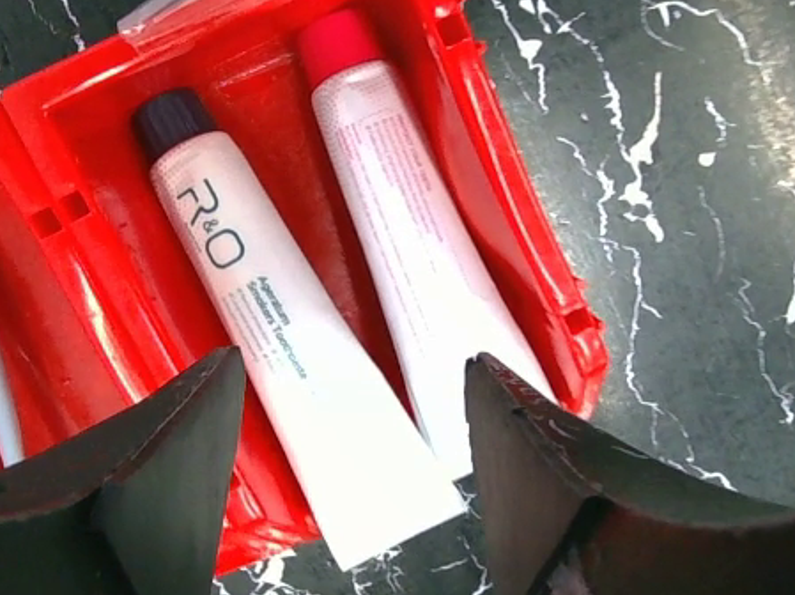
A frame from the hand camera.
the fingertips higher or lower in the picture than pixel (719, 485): higher
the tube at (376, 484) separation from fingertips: 9.4 centimetres
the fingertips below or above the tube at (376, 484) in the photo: above
